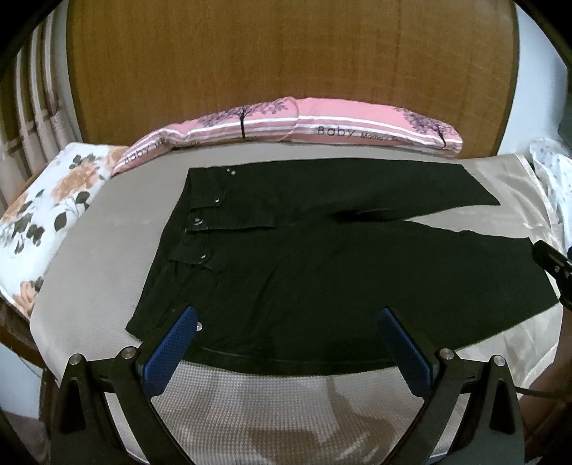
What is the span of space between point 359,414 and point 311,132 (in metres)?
0.56

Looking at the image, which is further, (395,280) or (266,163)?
(266,163)

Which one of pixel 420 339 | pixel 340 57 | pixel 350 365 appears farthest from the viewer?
pixel 340 57

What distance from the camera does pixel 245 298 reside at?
0.784 ft

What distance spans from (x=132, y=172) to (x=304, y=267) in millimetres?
567

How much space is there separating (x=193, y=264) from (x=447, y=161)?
2.397ft

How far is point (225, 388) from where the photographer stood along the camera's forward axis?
17.6cm

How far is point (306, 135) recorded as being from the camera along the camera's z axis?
0.51 m

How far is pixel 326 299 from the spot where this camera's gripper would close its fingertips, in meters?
0.12

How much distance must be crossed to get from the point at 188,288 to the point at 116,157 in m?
0.60

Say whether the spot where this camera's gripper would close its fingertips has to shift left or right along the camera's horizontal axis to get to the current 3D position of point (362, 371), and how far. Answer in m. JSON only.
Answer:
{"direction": "right", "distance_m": 0.076}

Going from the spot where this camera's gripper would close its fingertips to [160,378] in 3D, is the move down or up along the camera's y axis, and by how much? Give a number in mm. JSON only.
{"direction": "down", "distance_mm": 20}

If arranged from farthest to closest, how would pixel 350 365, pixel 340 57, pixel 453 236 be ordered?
pixel 340 57 > pixel 453 236 > pixel 350 365

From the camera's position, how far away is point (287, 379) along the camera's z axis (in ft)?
0.60

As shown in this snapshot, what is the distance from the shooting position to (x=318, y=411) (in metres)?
0.16

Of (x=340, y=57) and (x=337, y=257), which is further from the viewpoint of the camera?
(x=340, y=57)

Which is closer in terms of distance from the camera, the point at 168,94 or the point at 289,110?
the point at 289,110

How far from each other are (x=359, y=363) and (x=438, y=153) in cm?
66.2

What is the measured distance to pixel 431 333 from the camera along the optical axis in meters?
0.20

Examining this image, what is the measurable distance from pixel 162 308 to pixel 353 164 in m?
0.45

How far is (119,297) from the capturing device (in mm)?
246

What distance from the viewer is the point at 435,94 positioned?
0.51 meters

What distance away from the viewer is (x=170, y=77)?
1.699 ft

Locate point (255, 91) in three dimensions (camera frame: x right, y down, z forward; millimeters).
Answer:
(-103, -492, 589)

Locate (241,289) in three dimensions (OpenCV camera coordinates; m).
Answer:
(-0.052, 0.054, 0.247)

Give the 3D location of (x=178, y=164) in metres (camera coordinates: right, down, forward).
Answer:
(-0.277, -0.200, 0.493)

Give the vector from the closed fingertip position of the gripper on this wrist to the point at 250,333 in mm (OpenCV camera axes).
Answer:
(-37, 59, 79)
